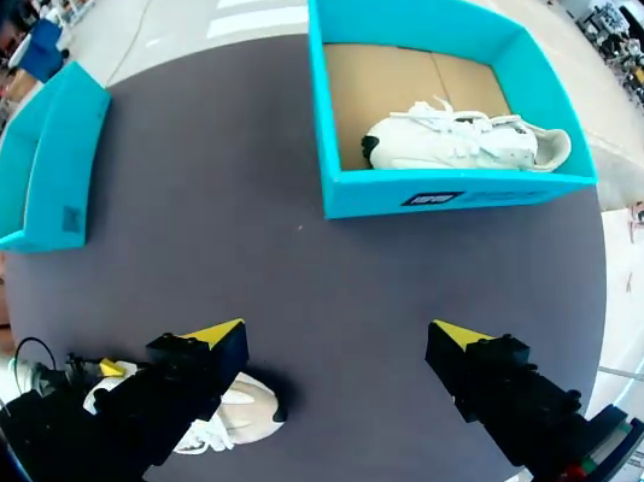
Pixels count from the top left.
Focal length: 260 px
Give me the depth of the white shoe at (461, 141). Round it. 0.22 m
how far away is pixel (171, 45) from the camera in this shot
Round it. 0.32 m
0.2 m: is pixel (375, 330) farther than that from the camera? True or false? true
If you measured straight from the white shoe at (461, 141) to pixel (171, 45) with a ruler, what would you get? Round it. 0.54 m
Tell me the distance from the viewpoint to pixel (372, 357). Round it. 0.29 m
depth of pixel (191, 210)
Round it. 0.30 m
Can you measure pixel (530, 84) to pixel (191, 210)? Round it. 0.56 m
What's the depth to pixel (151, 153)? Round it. 0.30 m
